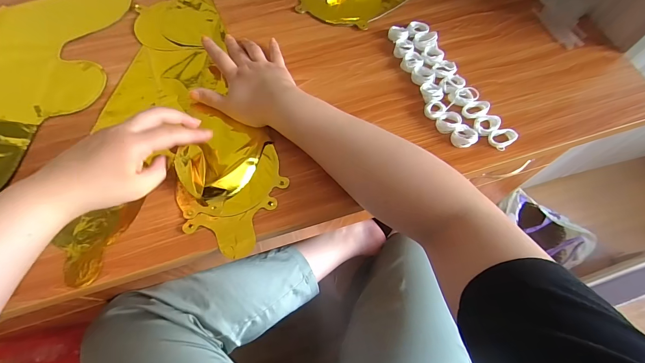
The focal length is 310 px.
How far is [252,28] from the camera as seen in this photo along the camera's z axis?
48.1cm

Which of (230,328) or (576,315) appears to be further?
(230,328)

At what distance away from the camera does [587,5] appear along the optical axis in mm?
466

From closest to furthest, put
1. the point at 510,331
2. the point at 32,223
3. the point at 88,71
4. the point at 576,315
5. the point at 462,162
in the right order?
1. the point at 576,315
2. the point at 510,331
3. the point at 32,223
4. the point at 462,162
5. the point at 88,71

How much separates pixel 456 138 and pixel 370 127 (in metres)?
0.128

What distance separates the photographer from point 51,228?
0.281 meters

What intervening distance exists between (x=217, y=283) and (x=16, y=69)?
1.363 ft

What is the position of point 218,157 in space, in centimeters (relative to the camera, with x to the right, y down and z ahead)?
(-13.0, -3.0, 39.2)

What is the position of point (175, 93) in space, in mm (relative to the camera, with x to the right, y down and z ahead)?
(-202, -120, 430)

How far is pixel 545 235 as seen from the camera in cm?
98.5

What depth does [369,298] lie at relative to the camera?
22.38 inches

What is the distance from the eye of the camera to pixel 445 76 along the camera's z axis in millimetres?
428

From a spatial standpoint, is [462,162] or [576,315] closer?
[576,315]

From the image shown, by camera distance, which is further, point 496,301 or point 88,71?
point 88,71

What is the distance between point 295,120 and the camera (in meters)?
0.372

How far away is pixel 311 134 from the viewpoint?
367 millimetres

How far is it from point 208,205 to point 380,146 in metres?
0.206

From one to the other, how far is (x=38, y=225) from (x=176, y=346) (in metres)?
0.291

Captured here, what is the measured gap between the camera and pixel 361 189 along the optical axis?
345 millimetres

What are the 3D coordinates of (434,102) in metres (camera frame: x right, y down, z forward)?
(0.149, -0.105, 0.416)

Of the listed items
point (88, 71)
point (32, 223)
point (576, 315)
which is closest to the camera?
point (576, 315)

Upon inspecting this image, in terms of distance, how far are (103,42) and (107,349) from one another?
0.443 m

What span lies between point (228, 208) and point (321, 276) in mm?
301
